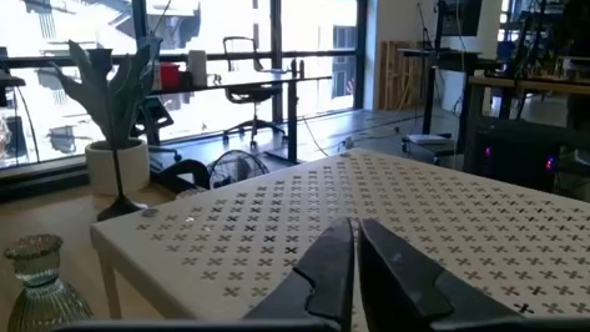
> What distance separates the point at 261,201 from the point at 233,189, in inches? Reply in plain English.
1.2 inches
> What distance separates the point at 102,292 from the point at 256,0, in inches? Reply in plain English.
175.1 inches
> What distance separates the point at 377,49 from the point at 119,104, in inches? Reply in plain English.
210.7 inches
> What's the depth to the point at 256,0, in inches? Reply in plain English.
I'd estimate 174.0 inches.
